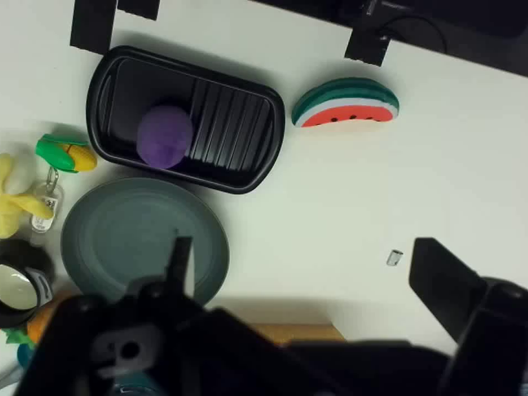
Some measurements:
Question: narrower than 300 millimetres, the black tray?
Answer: yes

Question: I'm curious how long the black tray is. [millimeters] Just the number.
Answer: 258

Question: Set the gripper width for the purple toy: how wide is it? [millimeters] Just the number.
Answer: 68

